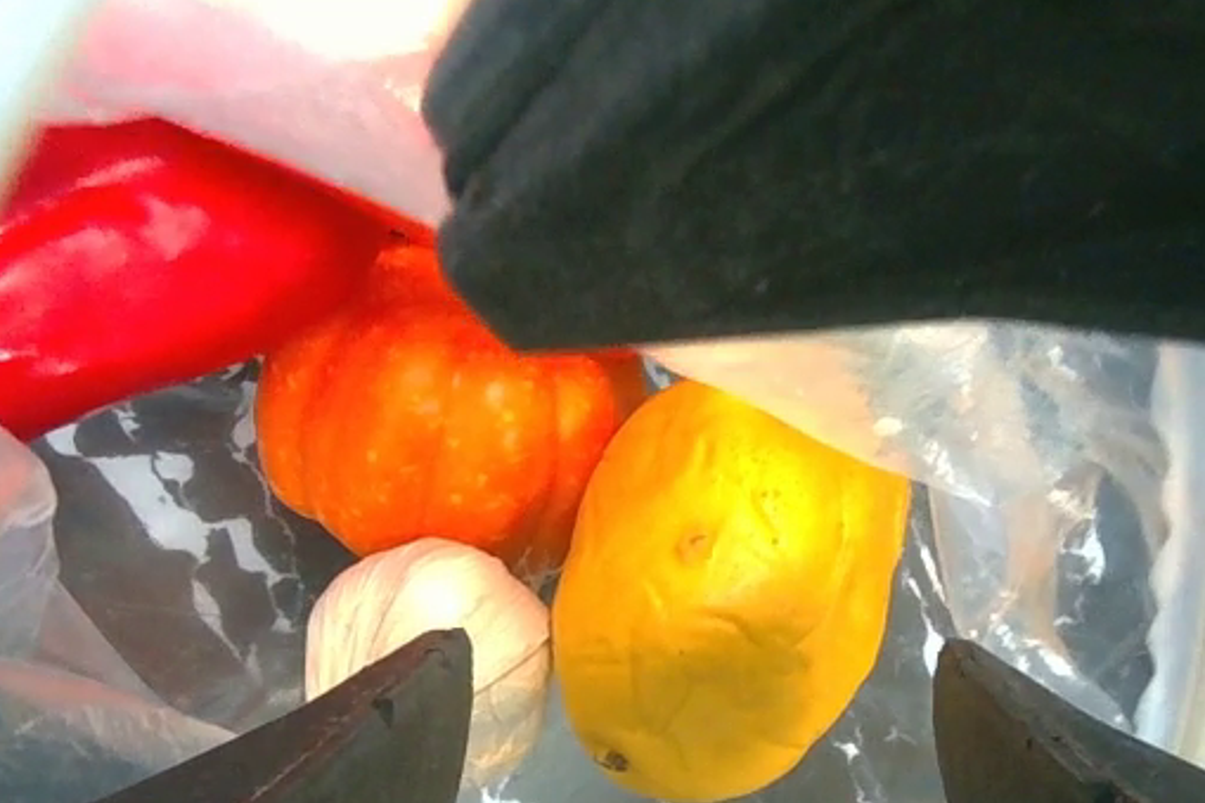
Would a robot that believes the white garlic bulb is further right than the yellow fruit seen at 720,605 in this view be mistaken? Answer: Yes.
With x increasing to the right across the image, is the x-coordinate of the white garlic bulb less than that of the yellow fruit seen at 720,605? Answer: Yes.
